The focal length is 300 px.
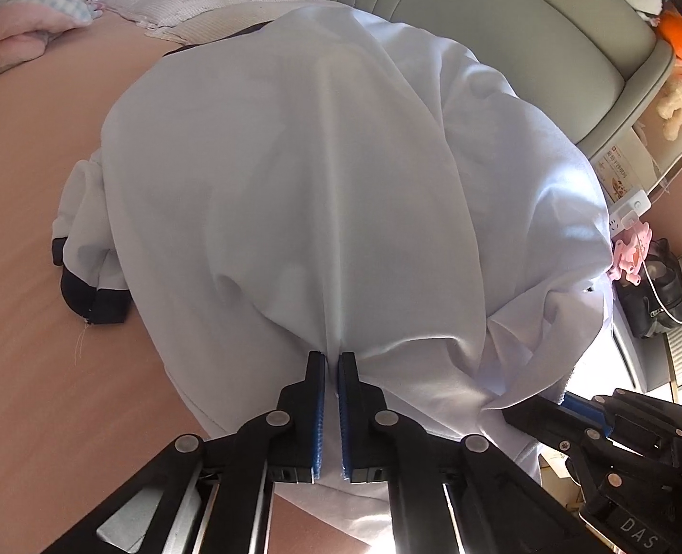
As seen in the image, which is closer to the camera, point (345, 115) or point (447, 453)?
point (447, 453)

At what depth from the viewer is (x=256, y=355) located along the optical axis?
4.81 inches

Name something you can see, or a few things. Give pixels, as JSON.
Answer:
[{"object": "bed", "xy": [23, 195]}]

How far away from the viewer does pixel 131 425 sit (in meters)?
0.131

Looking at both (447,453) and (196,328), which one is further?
(196,328)

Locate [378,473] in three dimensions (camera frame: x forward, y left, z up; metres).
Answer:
(0.063, -0.010, -0.050)

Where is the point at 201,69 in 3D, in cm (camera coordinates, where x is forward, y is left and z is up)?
(13.9, 8.8, 13.4)

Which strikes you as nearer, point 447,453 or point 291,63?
point 447,453

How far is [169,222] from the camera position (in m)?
0.131

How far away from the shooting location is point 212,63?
0.138 m

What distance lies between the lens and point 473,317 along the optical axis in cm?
11.9

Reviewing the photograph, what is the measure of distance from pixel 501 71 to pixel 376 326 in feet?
2.267

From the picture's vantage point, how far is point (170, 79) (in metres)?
0.140

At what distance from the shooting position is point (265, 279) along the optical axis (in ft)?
0.408

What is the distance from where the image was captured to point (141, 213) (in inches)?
5.21

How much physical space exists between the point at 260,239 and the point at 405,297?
67mm

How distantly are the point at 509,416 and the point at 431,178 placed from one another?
125mm

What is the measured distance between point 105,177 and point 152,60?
0.394 metres
